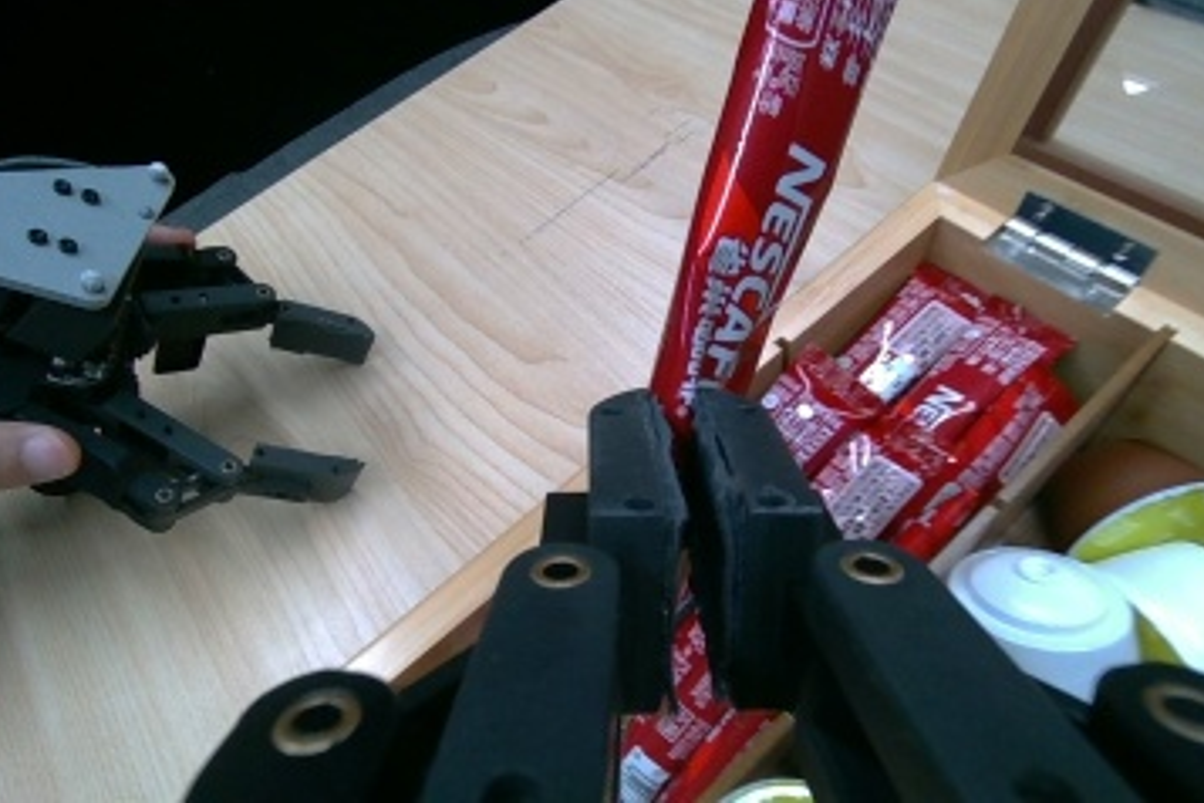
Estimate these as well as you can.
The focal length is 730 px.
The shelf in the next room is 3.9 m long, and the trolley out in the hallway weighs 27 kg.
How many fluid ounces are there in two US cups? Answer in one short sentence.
There are 16 US fluid ounces in two US cups.

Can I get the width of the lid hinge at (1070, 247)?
Approximately 2.0cm.

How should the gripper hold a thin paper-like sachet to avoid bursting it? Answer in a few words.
Gently, without squeezing too hard.

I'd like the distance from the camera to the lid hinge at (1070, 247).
The lid hinge at (1070, 247) sits about 20.6cm away.

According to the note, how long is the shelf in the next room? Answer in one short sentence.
The shelf in the next room is 3.9 m long.

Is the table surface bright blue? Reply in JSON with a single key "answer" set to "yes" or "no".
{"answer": "no"}

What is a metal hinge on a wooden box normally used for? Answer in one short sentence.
It lets the lid swing open and closed while staying attached to the box.

